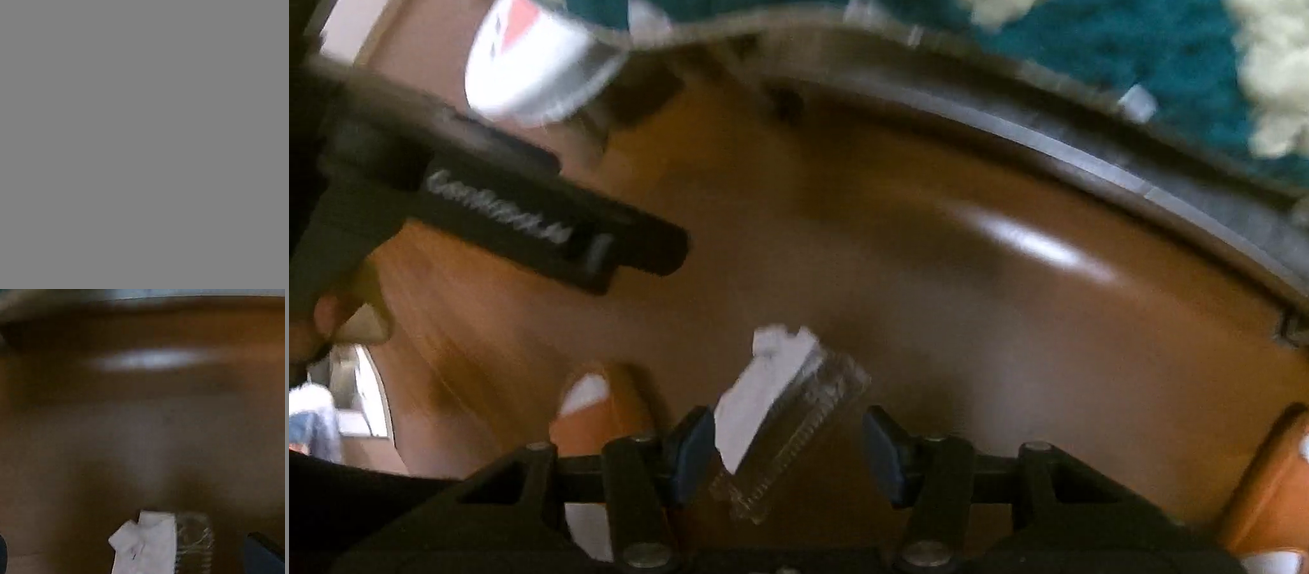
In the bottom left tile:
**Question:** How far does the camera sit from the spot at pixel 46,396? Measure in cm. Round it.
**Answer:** 36

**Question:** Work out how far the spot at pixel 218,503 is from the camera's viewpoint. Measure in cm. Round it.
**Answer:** 37

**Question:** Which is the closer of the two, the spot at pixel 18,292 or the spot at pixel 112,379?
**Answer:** spot at pixel 18,292

